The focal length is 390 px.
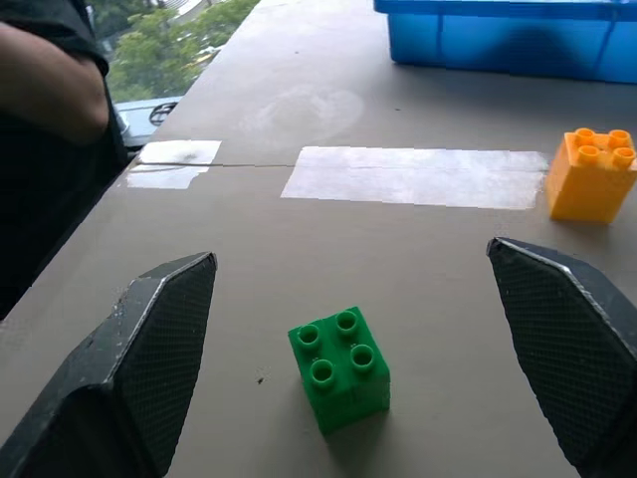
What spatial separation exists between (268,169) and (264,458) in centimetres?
19.3

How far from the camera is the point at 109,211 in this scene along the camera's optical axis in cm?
27.7

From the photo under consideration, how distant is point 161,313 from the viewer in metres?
0.071

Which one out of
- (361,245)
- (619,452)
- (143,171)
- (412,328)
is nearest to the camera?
(619,452)

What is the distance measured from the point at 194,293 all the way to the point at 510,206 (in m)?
0.206

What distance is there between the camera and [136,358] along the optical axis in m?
0.062

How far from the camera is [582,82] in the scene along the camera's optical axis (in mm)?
317

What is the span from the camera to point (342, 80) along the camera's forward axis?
36.9 centimetres

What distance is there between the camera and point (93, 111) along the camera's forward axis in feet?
1.343

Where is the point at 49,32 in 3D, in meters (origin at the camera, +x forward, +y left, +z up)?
(0.384, 0.268, 0.206)

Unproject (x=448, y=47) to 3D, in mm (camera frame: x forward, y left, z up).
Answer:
(337, -112, 167)

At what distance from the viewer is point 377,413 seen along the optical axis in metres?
0.162

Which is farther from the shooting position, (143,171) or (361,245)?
(143,171)

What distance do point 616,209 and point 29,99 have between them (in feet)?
1.542

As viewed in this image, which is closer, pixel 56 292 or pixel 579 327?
pixel 579 327

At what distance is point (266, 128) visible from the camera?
32.6cm

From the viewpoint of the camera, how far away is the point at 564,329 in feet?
0.232

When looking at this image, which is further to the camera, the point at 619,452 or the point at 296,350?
the point at 296,350

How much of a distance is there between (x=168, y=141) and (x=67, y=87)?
5.76 inches

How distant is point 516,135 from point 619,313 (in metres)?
0.250

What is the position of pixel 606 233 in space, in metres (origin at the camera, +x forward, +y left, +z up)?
(0.210, -0.156, 0.003)

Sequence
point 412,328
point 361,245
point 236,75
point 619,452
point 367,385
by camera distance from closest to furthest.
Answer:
point 619,452 < point 367,385 < point 412,328 < point 361,245 < point 236,75

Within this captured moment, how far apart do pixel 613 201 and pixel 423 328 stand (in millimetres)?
124
